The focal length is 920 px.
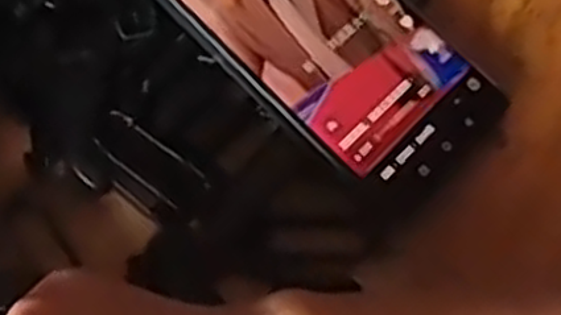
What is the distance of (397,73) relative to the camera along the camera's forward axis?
14.48 inches

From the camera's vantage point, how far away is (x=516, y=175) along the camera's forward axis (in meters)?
0.371

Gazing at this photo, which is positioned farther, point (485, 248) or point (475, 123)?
point (475, 123)

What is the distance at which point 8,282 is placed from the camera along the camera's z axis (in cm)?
33.3

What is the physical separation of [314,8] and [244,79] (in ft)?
0.140

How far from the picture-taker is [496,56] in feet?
1.323

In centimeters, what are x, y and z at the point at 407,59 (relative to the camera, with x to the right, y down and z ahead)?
(5.0, -3.9, 37.1)

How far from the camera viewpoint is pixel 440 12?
1.327ft

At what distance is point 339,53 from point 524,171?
86 millimetres

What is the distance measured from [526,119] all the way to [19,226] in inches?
8.17

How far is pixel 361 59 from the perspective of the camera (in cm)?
36.5

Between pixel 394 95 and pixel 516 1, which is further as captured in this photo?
pixel 516 1

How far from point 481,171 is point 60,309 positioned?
17.8 centimetres

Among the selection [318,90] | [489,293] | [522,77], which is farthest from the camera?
[522,77]

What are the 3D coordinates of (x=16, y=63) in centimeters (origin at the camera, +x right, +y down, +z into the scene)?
(-10.5, -3.7, 35.7)

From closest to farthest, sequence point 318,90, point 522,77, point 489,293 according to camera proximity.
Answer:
point 489,293 < point 318,90 < point 522,77

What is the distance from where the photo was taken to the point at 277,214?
35.2 centimetres

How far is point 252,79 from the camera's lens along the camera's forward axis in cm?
35.1

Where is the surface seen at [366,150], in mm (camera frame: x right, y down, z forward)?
(32, -3, 352)

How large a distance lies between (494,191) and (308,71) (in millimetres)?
84

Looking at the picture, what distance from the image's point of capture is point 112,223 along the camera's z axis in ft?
1.140

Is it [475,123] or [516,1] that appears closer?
[475,123]

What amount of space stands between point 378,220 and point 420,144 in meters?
0.034
